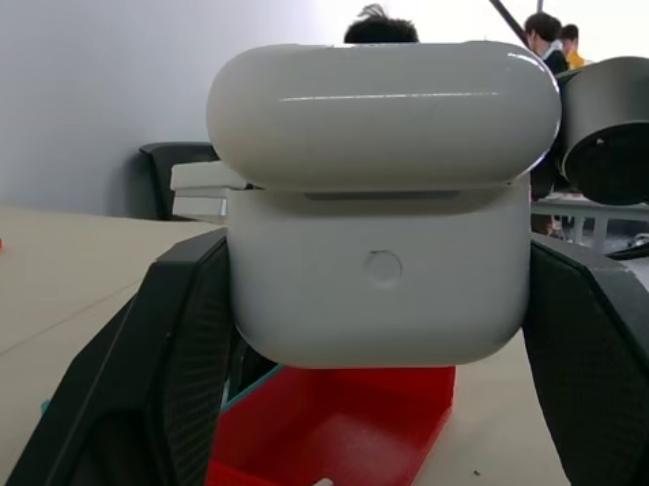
range to pixel (402, 81): 72 mm
Euclidean distance the white case at (378, 219) to pixel (353, 313): 15 mm
pixel (353, 313) distance from viewpoint: 84 mm
the white case at (378, 219) camera range: 85 mm
